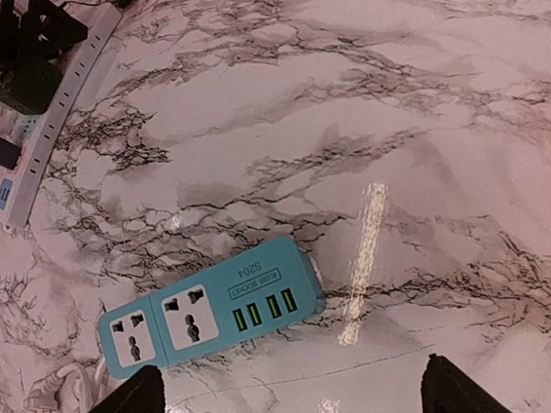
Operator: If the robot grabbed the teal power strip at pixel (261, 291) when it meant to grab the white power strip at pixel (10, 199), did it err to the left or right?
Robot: right
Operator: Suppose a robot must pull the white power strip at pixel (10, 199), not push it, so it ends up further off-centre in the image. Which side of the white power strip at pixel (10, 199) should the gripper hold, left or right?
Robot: left
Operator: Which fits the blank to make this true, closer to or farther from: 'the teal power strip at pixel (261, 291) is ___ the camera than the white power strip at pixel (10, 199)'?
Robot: closer to
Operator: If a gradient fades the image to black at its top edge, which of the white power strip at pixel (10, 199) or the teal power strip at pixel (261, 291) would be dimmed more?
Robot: the white power strip
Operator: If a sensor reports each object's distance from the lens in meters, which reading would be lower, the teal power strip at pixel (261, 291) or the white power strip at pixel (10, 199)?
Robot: the teal power strip
